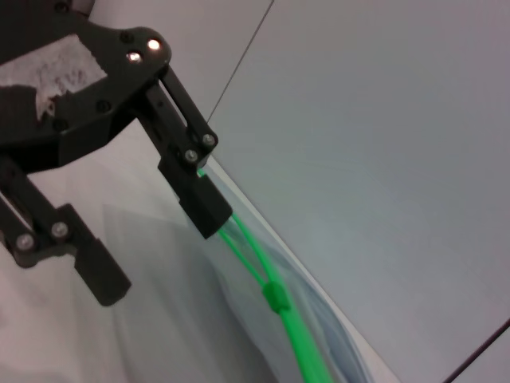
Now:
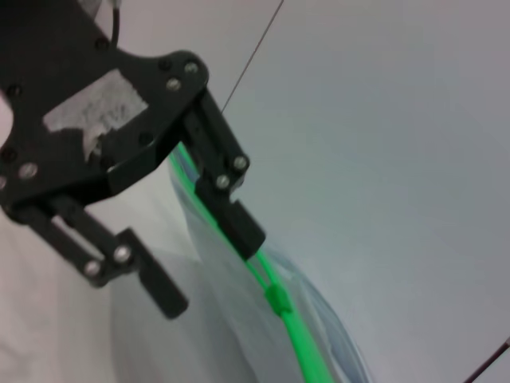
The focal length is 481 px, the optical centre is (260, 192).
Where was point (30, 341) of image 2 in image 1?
[25, 305]
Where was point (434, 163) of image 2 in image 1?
[440, 136]
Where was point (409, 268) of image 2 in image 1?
[413, 244]
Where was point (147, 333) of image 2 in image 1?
[146, 302]
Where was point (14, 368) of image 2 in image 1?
[8, 330]
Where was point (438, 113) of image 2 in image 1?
[444, 85]
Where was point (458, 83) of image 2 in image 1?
[465, 53]
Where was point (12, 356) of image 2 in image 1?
[6, 319]
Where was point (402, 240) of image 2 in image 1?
[406, 215]
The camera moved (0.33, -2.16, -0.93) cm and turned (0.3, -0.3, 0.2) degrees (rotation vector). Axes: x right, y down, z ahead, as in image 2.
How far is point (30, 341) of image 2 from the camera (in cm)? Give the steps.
Match in image 1: (25, 305)
Lens distortion: small
Corrected for the turn = (25, 305) rotated by (-0.3, 0.3, -0.2) degrees = (28, 308)
Parallax in y = 308 − 341 = -33 px
Pixels from centre = 308 − 192 = 116 px
Depth = (focal length × move down − pixels from centre × move ahead) / parallax = (481 × (-2.16) − 116 × (-0.93)) / (-33) = (-1038.96 − (-107.88)) / (-33) = -931.08 / (-33) = 28.2 cm
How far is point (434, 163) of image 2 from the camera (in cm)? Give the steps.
Match in image 1: (440, 136)
Lens distortion: small
Corrected for the turn = (440, 136) rotated by (-0.3, 0.3, -0.2) degrees = (443, 138)
Parallax in y = 138 − 163 = -25 px
Pixels from centre = 138 − 192 = -54 px
Depth = (focal length × move down − pixels from centre × move ahead) / parallax = (481 × (-2.16) − (-54) × (-0.93)) / (-25) = (-1038.96 − 50.22) / (-25) = -1089.18 / (-25) = 43.6 cm
